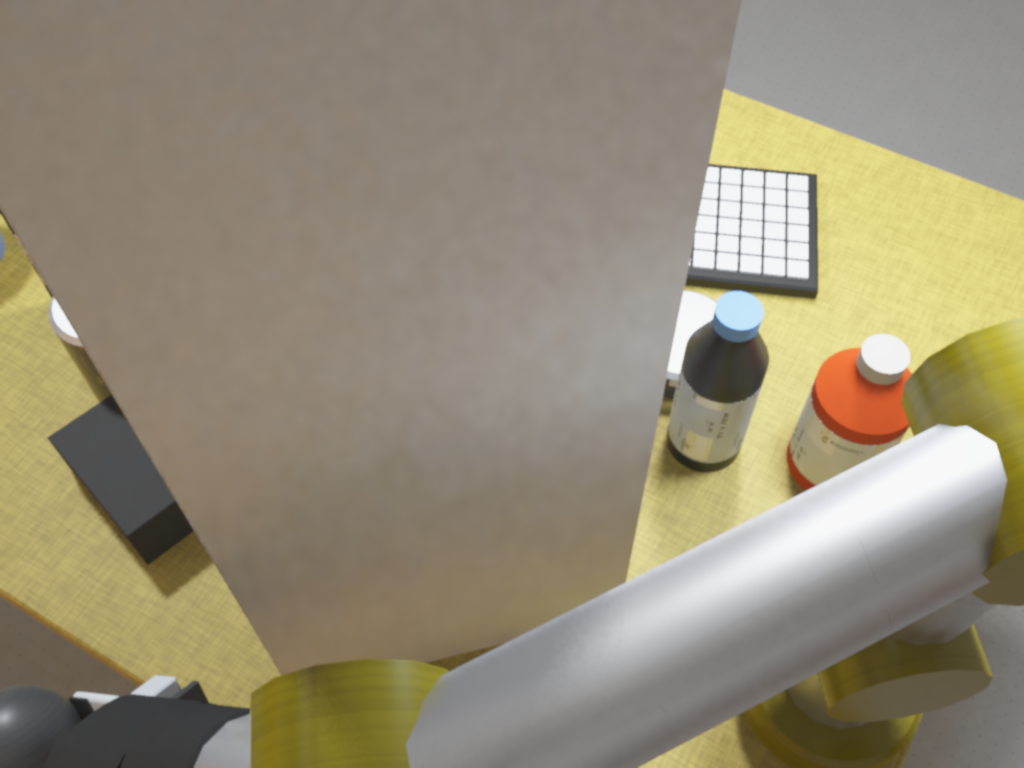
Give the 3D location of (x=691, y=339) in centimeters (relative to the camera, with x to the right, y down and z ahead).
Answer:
(11.9, -3.0, 72.0)

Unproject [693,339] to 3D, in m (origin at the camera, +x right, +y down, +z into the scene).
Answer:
(0.120, -0.029, 0.717)

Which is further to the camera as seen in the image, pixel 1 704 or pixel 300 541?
pixel 1 704

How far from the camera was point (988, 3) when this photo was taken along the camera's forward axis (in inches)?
82.12

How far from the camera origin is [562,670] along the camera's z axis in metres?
0.403

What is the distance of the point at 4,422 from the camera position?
32.72 inches

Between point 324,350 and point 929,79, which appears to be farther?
point 929,79

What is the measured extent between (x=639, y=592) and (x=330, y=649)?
0.994ft

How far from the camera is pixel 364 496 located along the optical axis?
20.26 inches

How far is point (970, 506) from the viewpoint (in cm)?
41.5

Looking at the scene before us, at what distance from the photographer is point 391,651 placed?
2.271ft

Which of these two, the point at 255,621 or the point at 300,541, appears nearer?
the point at 300,541

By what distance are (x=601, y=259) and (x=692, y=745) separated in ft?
1.336

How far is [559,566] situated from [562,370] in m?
0.213

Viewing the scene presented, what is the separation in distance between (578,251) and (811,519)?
139mm

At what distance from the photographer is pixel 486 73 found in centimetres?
32.0

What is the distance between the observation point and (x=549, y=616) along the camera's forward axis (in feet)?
2.335
